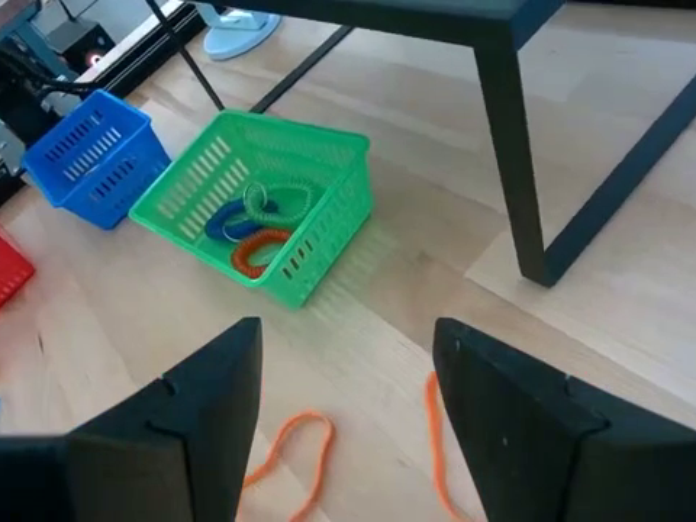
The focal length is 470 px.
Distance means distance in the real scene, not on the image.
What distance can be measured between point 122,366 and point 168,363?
0.139ft

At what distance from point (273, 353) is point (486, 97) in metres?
0.190

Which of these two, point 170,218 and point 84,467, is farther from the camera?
point 170,218

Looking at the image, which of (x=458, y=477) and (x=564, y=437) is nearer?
(x=564, y=437)

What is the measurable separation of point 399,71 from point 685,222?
0.808 feet

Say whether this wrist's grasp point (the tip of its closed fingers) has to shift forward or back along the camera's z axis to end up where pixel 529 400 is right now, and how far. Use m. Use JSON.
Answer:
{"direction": "back", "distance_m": 0.038}

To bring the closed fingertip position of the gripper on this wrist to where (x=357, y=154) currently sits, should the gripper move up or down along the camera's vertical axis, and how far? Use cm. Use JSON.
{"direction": "up", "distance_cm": 8.0}

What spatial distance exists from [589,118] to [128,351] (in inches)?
13.71

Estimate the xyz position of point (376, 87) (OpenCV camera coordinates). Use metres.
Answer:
(0.023, -0.148, 0.404)

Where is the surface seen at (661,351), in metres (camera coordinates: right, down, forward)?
(0.136, 0.039, 0.215)

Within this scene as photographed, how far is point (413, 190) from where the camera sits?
32.2cm

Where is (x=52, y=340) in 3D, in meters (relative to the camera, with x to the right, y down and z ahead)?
(-0.245, 0.066, 0.370)

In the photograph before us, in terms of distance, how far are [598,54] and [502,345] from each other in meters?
0.317

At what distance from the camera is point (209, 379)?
0.232 ft

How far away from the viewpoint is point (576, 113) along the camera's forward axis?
309 millimetres

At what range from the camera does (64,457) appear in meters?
0.032

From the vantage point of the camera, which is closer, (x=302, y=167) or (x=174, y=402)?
(x=174, y=402)

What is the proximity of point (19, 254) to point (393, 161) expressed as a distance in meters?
0.357

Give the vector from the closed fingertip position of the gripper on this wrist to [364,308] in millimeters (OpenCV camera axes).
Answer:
(8, 10, 172)

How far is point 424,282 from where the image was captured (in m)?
0.278

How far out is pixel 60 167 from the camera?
49.1cm

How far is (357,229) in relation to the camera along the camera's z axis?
0.313m

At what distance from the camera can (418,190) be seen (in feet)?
1.050

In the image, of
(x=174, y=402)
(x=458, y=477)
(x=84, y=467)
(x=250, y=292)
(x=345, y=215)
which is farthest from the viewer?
(x=250, y=292)

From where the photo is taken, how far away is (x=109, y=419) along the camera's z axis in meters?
0.058

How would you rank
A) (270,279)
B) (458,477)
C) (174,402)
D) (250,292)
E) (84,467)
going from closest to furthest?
(84,467), (174,402), (458,477), (270,279), (250,292)

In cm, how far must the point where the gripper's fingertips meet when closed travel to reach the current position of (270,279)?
14.7
